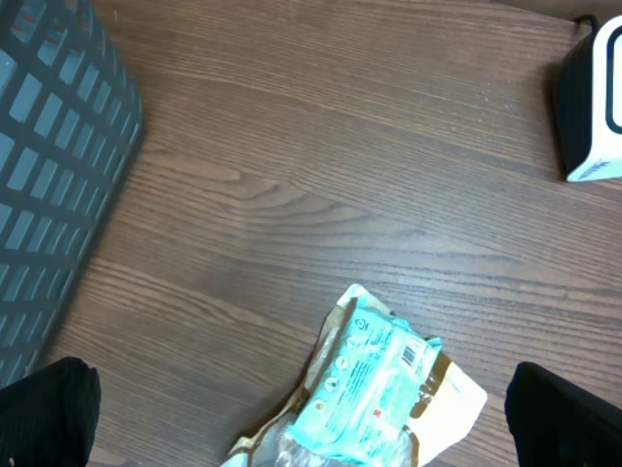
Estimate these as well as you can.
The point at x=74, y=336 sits 39.0 cm from the camera.
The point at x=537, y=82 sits 42.7 cm from the camera.
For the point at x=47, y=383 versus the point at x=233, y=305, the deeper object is the point at x=233, y=305.
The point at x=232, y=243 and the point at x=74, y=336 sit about 17.5 cm from each other.
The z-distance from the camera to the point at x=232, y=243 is 40.3 cm.
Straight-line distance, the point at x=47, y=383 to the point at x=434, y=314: 35.7 cm.
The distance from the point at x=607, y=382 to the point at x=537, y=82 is 28.9 cm.
